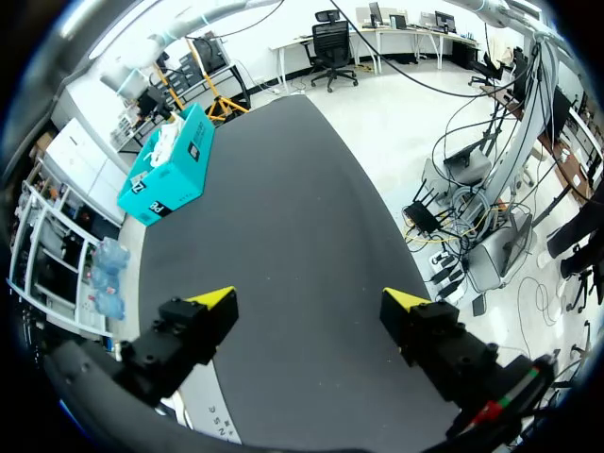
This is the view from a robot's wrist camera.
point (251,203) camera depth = 44.7 cm
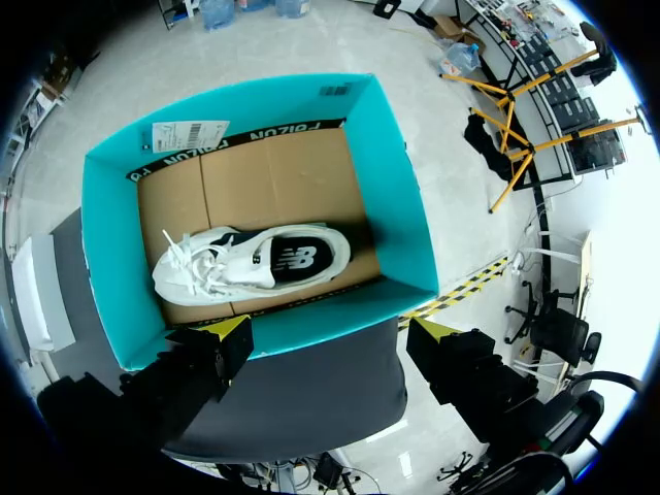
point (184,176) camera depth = 29.5 cm
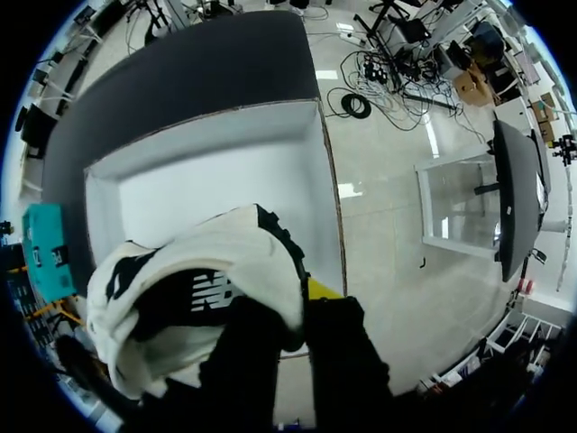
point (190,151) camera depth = 25.8 cm
